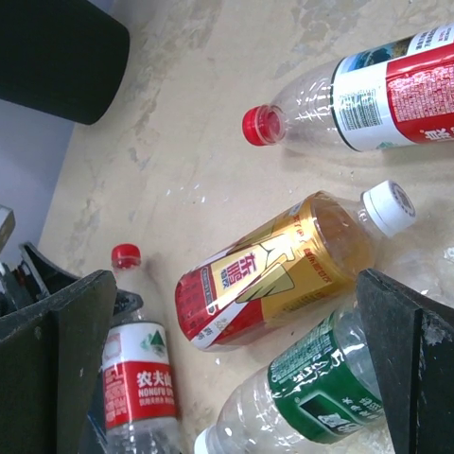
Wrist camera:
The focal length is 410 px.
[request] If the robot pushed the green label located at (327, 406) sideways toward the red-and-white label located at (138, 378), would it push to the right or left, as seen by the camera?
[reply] left
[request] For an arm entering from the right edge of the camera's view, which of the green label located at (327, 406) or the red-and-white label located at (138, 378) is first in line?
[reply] the green label
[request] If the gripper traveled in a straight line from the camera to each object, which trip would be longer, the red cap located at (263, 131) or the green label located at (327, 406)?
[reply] the red cap
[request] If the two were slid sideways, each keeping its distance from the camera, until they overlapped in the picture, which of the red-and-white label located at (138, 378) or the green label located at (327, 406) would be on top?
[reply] the green label
